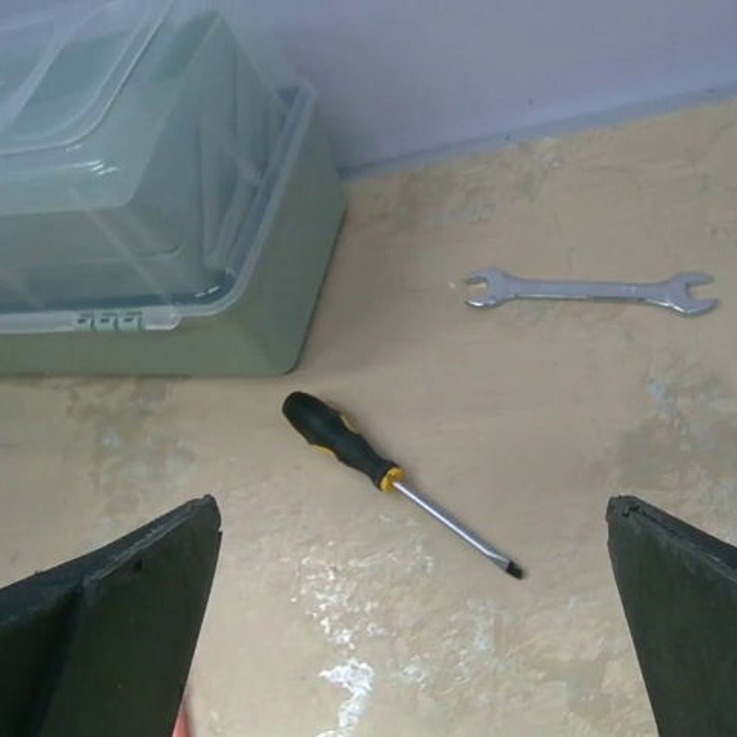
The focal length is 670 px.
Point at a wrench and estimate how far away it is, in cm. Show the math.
Pixel: (665, 292)
Edge pixels: (485, 290), (688, 293)
Apparent size = √((688 - 485)² + (293 - 290)²) = 203 px
Real size ≈ 13.9 cm
Depth = focal length · real size / apparent size = 670 · 13.9 / 203 = 45.9 cm
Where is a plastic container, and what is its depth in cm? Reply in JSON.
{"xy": [14, 172], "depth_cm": 36.2}
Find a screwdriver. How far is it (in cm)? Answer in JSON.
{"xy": [317, 421], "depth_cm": 44.6}
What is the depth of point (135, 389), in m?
0.552
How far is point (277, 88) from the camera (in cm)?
46.5
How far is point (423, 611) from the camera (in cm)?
38.8
